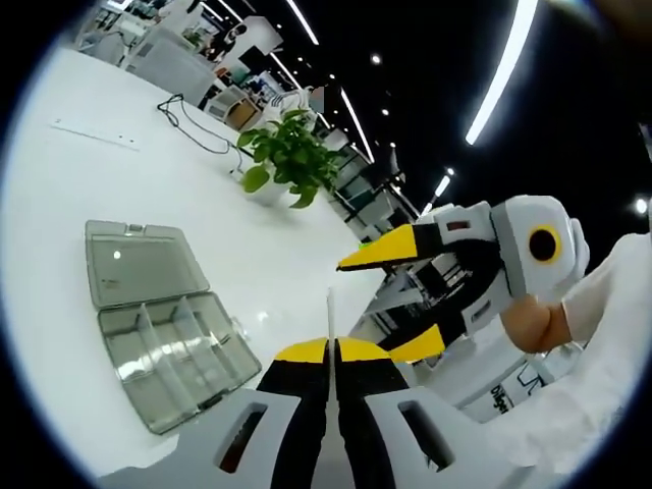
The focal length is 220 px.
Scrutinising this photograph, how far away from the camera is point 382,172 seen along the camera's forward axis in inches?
80.61

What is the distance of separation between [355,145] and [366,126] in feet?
2.157

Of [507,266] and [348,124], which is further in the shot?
[348,124]

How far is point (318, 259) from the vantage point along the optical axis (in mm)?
749

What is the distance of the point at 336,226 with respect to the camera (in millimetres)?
1436

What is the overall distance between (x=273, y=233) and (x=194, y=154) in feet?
1.144

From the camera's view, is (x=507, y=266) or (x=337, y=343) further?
(x=507, y=266)

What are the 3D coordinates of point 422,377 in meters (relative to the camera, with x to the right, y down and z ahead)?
(1.102, 1.617, 2.048)

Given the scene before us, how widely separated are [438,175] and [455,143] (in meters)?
1.254

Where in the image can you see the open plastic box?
(188, 403)

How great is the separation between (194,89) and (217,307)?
43.87 inches

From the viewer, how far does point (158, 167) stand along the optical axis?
1.084ft

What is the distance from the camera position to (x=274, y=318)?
363 mm

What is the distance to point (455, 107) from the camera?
241.1 cm

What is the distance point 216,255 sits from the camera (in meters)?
0.349

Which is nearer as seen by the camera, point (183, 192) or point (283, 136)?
point (183, 192)

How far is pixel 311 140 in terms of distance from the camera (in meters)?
0.604

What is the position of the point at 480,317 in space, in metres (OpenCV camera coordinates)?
(0.105, 0.052, 0.117)
